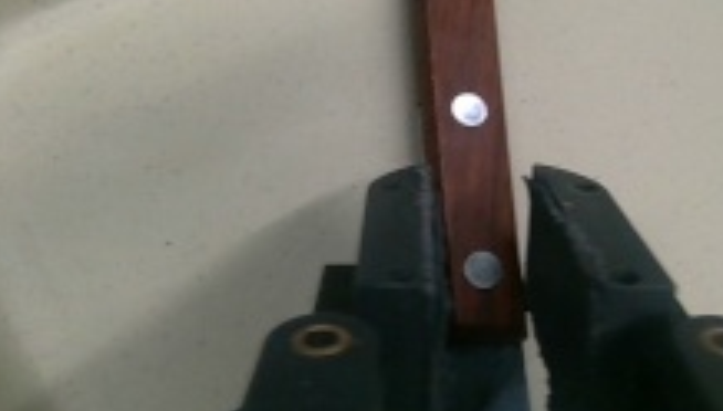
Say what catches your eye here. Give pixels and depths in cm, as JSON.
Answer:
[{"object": "reddish wooden handle", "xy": [456, 67], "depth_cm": 10.5}]

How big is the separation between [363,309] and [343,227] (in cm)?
4.4

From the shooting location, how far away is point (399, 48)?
0.430 feet

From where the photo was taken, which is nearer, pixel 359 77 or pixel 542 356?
pixel 542 356

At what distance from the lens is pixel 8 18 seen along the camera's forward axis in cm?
12.0

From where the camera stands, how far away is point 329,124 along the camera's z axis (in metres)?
0.12

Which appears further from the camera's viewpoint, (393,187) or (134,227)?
(134,227)

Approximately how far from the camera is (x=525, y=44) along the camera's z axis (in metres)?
0.14

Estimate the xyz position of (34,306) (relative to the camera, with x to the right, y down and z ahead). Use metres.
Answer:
(-0.046, 0.014, 0.106)

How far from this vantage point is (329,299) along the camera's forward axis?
0.08m

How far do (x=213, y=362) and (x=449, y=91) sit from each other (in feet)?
0.17

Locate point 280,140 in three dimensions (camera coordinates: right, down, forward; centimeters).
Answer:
(-1.3, -1.1, 12.2)

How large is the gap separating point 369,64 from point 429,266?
62mm

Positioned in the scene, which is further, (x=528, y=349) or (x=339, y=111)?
(x=339, y=111)

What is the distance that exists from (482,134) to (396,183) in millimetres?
15

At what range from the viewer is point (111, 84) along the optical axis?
4.79 inches

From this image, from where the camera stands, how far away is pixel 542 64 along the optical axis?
0.442ft

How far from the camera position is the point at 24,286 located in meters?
0.11
